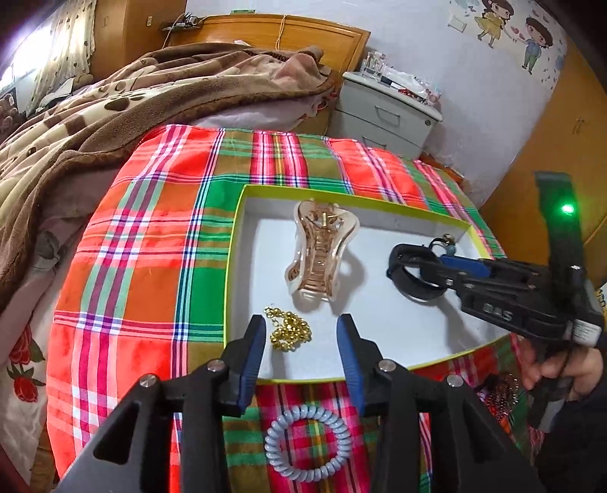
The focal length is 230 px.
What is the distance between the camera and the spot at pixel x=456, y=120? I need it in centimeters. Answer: 89.9
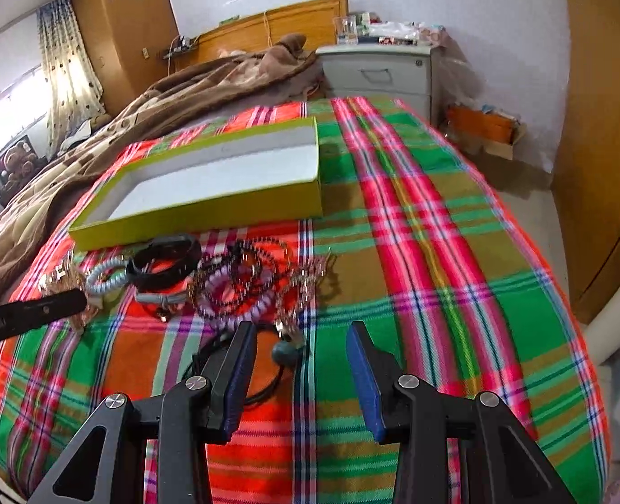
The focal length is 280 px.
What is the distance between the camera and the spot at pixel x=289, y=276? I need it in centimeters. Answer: 16.9
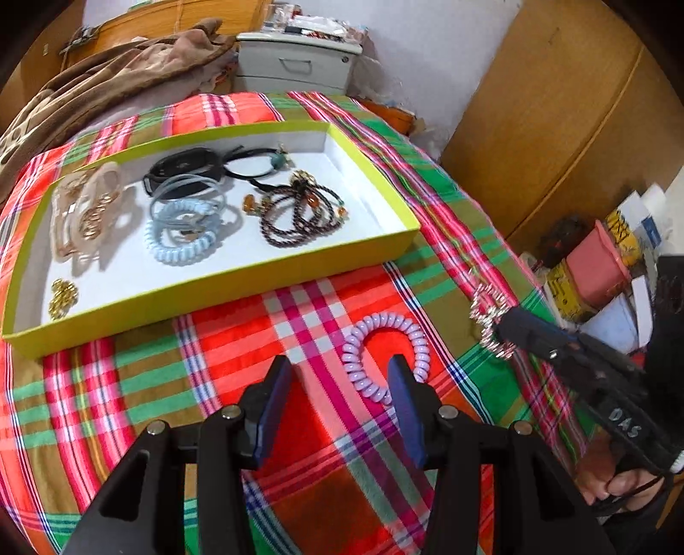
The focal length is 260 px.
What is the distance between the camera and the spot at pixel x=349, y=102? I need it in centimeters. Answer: 35.3
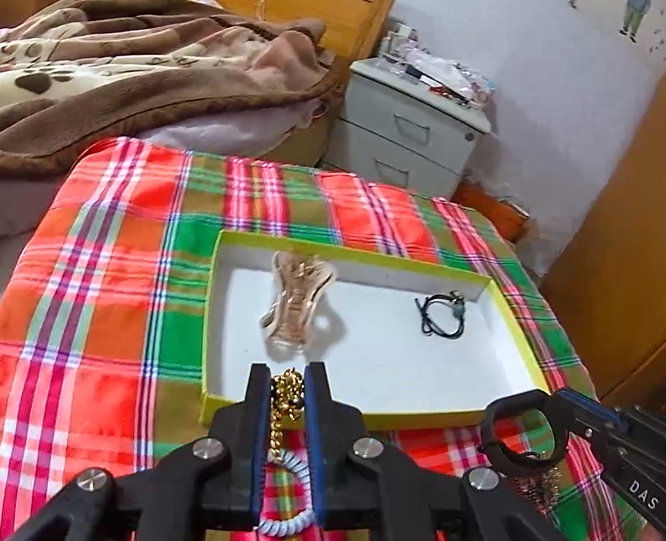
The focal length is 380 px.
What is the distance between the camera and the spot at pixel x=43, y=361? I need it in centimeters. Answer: 18.1
